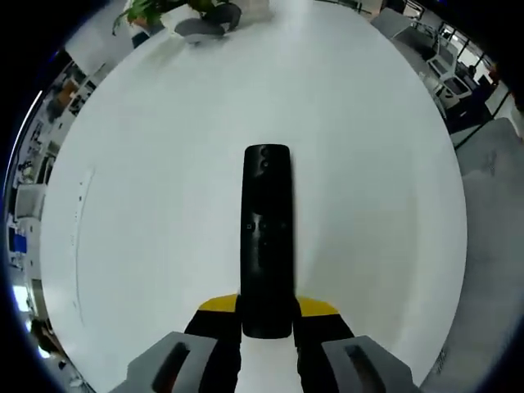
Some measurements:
### In the real world, how wide is the long black remote in inches?
1.4 in.

### Looking at this photo, what's the depth of the long black remote in inches?
4.0 in.

